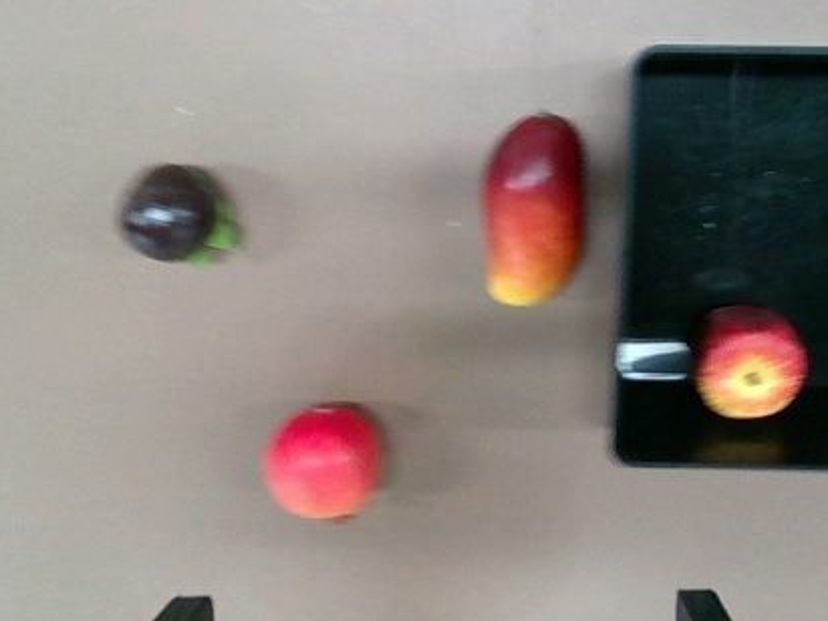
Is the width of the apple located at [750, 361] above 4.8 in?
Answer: No.
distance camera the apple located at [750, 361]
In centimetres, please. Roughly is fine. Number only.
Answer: 48
